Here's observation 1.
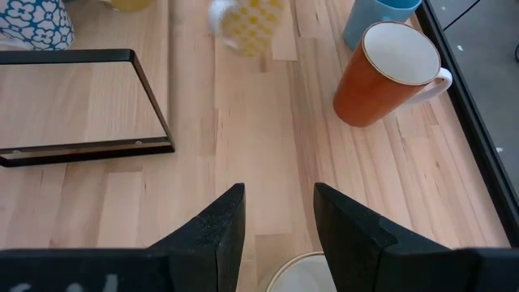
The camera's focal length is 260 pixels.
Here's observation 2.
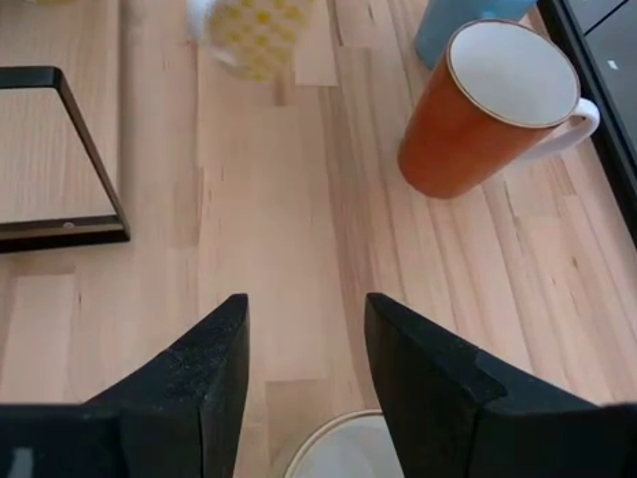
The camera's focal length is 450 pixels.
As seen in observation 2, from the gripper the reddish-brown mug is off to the right.
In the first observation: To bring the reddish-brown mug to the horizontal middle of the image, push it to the left.
